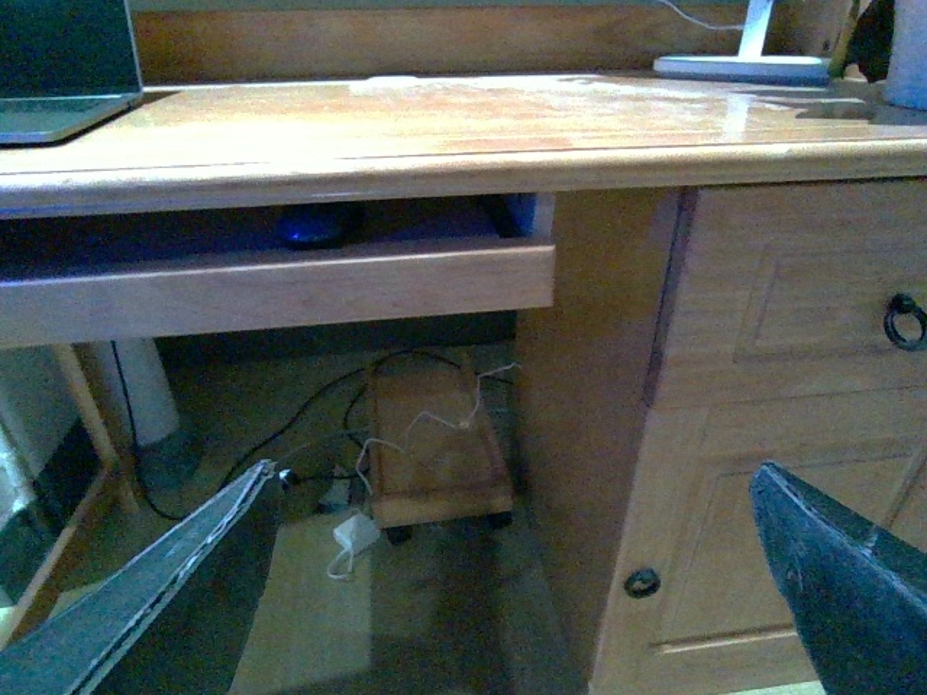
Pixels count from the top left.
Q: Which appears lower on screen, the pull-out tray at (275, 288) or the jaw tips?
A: the jaw tips
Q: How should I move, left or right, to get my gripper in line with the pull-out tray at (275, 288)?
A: left
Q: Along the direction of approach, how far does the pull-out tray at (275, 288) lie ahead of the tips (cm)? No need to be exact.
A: 27cm
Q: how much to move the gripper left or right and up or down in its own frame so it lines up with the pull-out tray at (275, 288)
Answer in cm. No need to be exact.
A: 13cm left, then 8cm down
